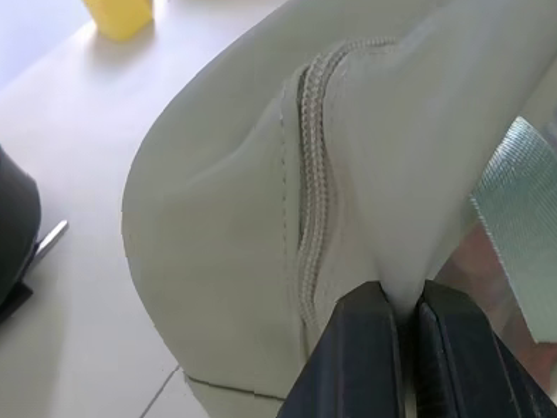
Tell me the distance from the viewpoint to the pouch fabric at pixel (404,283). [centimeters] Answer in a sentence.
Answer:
The range from the camera to the pouch fabric at pixel (404,283) is 8.9 cm.
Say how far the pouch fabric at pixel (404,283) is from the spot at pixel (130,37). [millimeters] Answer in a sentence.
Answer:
The segment joining the pouch fabric at pixel (404,283) and the spot at pixel (130,37) has a length of 562 mm.
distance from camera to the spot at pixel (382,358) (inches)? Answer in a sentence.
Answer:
Seen from the camera, the spot at pixel (382,358) lies at a depth of 2.6 in.
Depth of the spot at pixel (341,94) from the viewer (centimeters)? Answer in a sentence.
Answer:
The distance from the camera to the spot at pixel (341,94) is 10.6 cm.
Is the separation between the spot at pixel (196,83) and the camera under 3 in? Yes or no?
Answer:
no
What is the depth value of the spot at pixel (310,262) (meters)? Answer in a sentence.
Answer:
The spot at pixel (310,262) sits 0.116 m from the camera.
